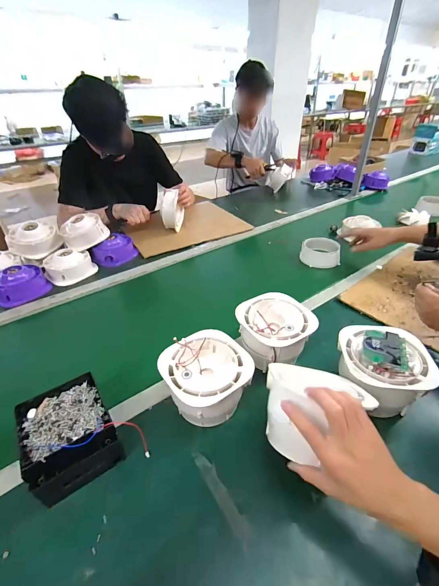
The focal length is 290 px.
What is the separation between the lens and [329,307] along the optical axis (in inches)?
29.10

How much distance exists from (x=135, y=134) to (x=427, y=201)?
1357 mm

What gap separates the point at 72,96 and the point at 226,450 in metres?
1.166

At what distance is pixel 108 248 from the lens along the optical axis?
0.925m

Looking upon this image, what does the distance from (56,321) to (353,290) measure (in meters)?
0.850

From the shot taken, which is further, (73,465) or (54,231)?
(54,231)

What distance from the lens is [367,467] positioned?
1.030 feet

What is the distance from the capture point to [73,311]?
0.915m

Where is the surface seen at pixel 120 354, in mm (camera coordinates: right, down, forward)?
(-338, 208, 981)

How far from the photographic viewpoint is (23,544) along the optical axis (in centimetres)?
37.5

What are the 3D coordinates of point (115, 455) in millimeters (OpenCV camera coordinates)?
(-160, 251, 443)

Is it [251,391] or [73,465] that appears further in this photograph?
[251,391]

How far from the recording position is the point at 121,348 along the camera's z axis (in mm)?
982

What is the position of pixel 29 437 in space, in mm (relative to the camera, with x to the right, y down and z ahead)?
(-278, 211, 421)

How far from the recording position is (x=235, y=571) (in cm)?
34.8

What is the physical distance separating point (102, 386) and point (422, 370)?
87.1 cm

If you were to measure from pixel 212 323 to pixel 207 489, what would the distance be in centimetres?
74.7

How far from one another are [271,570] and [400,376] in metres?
0.326

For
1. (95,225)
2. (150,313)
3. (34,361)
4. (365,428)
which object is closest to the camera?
(365,428)

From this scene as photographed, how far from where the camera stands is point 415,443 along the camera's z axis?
0.459 meters

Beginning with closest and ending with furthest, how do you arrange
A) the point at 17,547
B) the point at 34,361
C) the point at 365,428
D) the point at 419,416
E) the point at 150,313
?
the point at 365,428
the point at 17,547
the point at 419,416
the point at 34,361
the point at 150,313

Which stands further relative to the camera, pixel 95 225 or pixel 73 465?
pixel 95 225

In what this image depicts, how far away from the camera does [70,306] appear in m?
0.919
